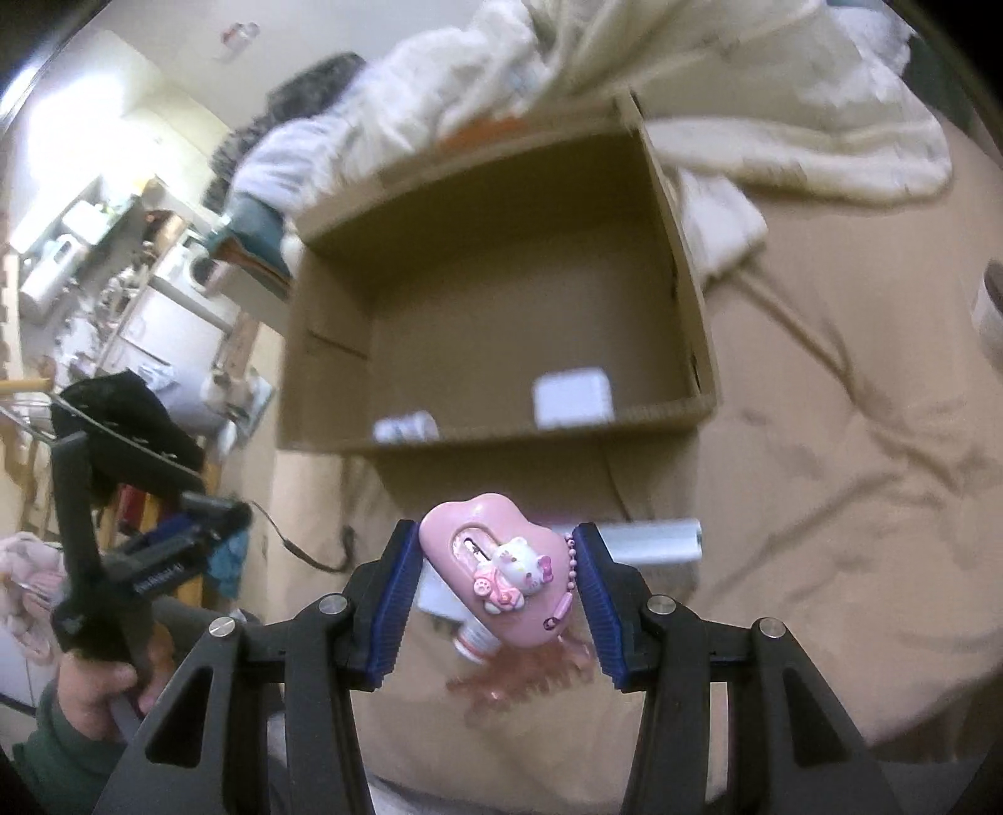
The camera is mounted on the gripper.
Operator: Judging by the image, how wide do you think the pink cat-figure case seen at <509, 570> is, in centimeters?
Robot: 3.1cm
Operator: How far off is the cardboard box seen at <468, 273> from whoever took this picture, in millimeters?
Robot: 327mm
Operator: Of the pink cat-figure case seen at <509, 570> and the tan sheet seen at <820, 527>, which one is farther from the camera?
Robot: the tan sheet
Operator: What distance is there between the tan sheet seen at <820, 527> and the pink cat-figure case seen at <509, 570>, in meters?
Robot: 0.197m
